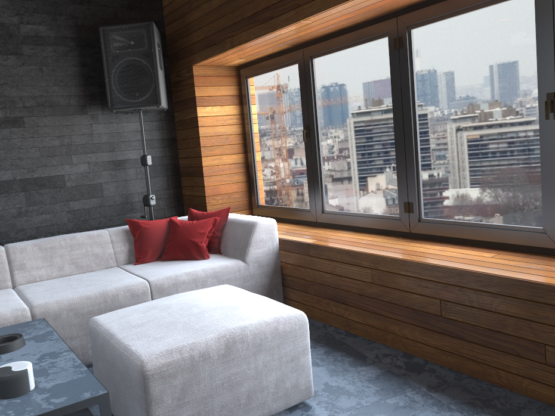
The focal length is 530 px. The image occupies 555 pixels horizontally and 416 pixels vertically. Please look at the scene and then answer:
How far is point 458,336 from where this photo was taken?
8.60ft

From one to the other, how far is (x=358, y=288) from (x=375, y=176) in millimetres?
836

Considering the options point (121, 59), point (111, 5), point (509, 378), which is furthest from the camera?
point (111, 5)

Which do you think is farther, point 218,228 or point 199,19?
point 199,19

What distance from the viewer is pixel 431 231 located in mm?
3244

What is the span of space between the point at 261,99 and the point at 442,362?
2770mm

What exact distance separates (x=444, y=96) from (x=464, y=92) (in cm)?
14

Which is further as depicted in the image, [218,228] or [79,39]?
[79,39]

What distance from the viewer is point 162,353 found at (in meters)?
2.05

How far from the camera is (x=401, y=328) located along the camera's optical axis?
2934mm

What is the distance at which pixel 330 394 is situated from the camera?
253cm

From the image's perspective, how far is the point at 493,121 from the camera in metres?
2.82

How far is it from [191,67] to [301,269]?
6.96 feet

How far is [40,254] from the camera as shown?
3.58m

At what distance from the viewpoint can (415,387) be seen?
2532mm

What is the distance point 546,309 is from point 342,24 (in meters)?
2.18

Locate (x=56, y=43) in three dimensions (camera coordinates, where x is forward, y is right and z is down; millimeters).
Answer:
(4439, -1864, -1395)

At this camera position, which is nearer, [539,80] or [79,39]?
[539,80]

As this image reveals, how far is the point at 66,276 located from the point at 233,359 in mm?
1875

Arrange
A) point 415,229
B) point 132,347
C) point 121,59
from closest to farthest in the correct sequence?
point 132,347 < point 415,229 < point 121,59

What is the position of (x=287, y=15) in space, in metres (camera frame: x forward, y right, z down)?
(3.39, 0.06, -1.24)

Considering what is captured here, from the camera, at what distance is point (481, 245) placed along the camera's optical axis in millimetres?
2977

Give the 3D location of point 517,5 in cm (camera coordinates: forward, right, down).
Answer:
(262, 119, -101)
